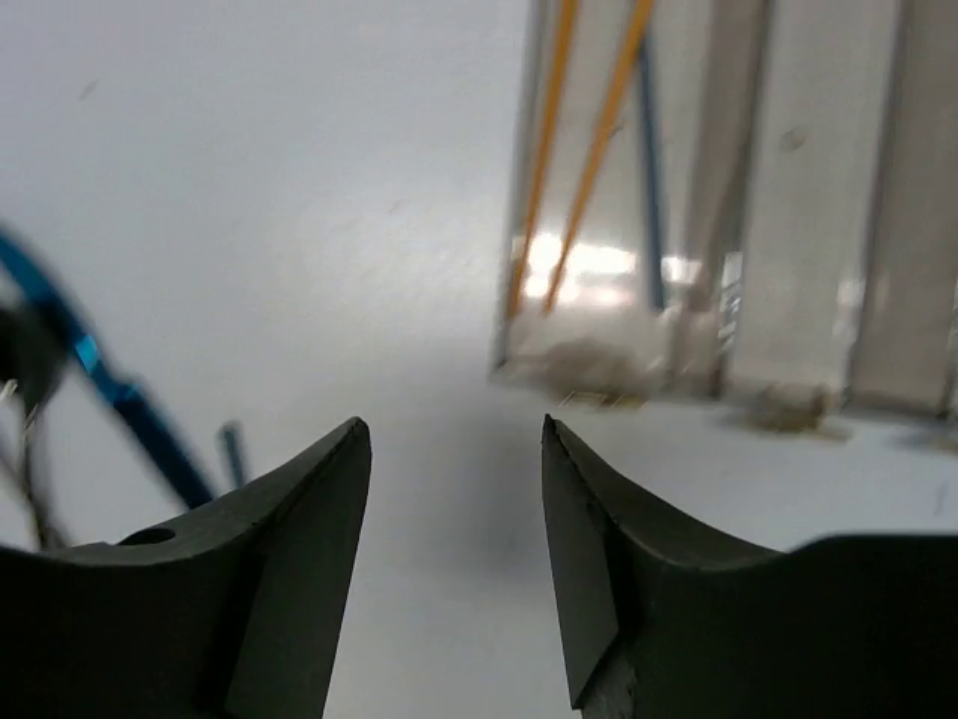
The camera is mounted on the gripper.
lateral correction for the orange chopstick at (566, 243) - right: 44 mm
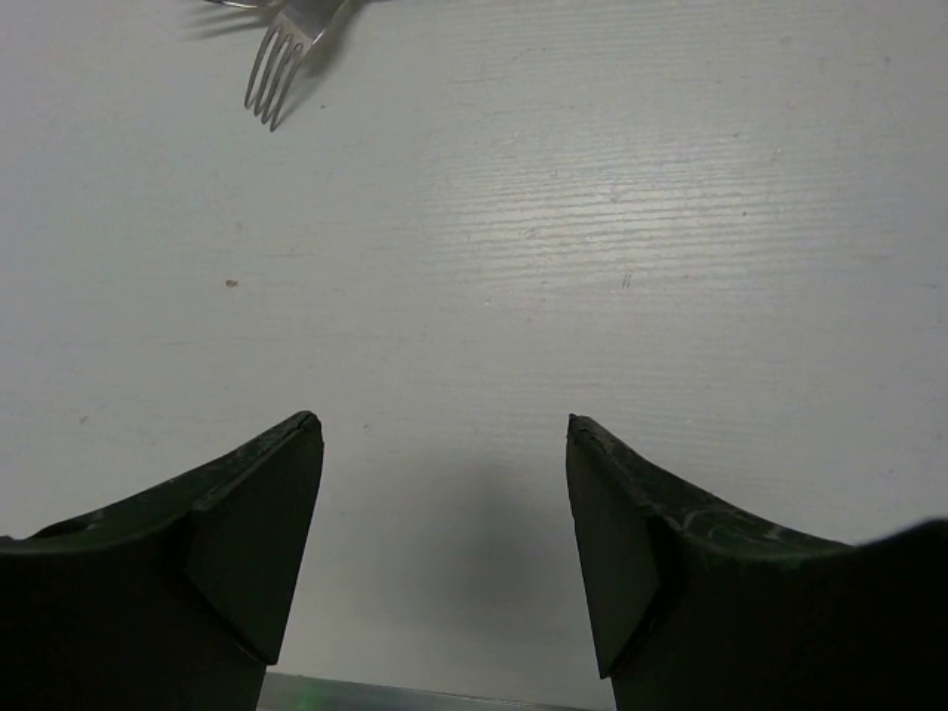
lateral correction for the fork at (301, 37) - left: 74 mm
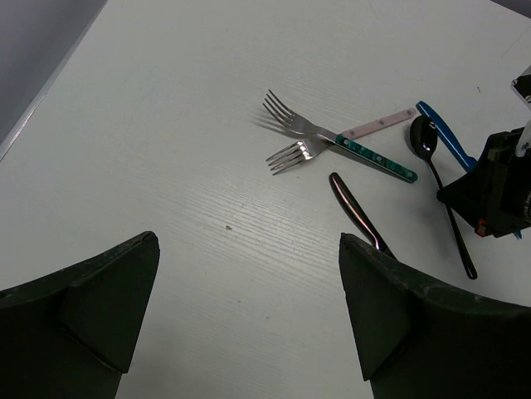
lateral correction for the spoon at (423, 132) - right: 210 mm
